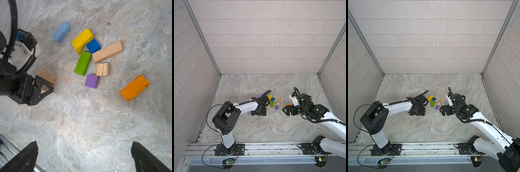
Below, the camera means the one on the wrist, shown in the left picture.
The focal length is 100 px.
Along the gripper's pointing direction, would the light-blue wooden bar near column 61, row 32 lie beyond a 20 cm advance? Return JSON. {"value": true}
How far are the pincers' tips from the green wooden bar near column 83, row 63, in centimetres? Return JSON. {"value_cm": 21}
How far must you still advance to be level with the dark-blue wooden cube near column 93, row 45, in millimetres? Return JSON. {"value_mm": 227}
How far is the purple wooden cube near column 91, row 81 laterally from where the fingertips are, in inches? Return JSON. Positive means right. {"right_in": 1}
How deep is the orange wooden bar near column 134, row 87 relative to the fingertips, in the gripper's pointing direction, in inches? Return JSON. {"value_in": 5}
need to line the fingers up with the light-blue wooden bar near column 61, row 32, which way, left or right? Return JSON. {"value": "left"}
